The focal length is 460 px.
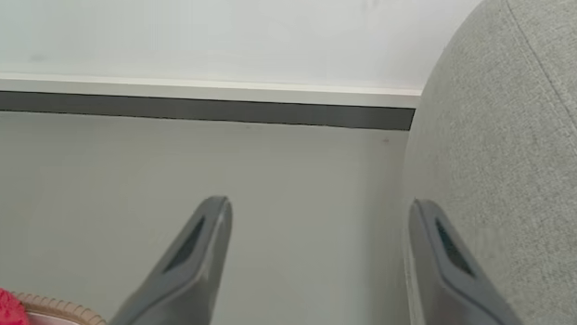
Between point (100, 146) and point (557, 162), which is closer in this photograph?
point (557, 162)

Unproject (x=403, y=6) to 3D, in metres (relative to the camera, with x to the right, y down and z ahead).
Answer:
(0.142, -0.195, 0.569)

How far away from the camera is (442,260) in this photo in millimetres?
87

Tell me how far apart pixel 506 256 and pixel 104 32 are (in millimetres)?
618

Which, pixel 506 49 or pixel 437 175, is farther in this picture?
pixel 437 175

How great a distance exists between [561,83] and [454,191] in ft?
0.266

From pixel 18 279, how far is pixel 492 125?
0.536m

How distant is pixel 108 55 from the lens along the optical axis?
2.222 feet

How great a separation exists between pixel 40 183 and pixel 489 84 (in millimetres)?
604

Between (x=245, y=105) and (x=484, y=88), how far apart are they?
0.473m

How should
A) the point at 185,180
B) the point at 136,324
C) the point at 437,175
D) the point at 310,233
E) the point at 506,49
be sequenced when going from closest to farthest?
the point at 136,324, the point at 506,49, the point at 437,175, the point at 310,233, the point at 185,180

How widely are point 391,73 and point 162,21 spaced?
1.034 feet

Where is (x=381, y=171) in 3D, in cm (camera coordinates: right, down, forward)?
(13.1, 1.2, 63.9)

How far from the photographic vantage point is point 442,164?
287 mm

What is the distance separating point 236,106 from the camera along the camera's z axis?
702 millimetres

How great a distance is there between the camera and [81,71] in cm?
70.2

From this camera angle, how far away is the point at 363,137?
27.20 inches

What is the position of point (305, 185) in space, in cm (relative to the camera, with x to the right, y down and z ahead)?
(2.3, 3.1, 62.7)

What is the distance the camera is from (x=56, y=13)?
25.34 inches

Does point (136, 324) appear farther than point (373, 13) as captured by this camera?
No

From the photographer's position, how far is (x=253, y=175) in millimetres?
645

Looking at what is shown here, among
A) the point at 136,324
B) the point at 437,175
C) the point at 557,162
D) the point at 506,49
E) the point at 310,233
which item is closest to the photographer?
the point at 136,324

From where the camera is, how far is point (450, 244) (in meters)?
0.092
